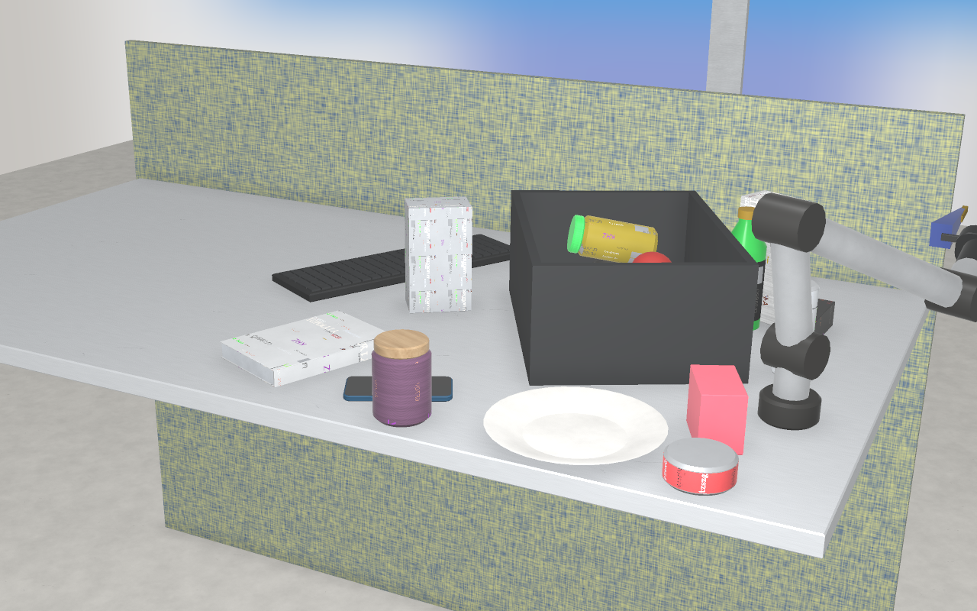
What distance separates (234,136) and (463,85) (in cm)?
55.9

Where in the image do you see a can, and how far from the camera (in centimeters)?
[700, 466], 136.7 centimeters

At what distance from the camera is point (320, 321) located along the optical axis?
1.818 meters

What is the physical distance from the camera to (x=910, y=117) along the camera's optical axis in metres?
1.982

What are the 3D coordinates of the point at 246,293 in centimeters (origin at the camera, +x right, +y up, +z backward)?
(-39.5, 1.9, -200.4)

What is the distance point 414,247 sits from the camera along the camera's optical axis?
1.890 metres

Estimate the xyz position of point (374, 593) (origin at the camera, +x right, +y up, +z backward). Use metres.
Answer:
(-0.257, -0.647, -2.768)

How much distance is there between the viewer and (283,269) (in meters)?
2.124

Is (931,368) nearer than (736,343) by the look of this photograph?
No

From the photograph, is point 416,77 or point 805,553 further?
point 416,77

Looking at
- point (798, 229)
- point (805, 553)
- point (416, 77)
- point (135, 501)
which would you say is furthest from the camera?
point (135, 501)

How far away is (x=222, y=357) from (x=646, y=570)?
3.596ft

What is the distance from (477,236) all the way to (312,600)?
38.71 inches

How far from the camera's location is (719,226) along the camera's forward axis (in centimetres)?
179.8

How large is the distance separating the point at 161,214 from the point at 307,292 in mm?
620

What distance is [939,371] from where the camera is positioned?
4052 mm

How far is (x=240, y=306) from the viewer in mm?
1945

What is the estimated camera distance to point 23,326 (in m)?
1.848
